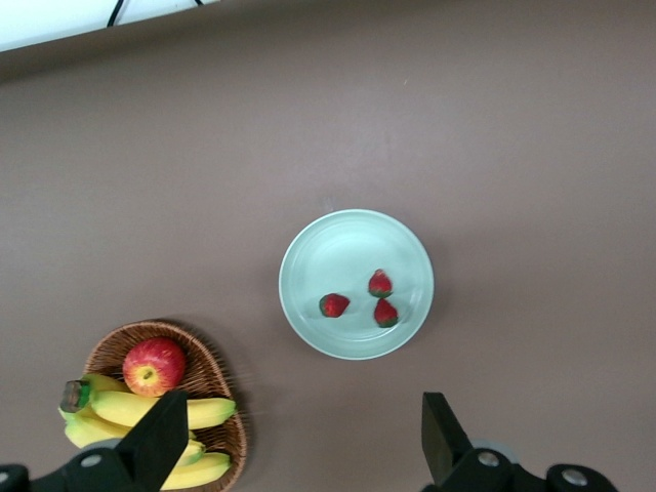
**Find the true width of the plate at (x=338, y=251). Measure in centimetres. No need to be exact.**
20 cm

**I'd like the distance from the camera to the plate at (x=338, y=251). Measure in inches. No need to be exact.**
21 in

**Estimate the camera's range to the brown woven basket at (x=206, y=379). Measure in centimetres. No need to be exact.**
56 cm

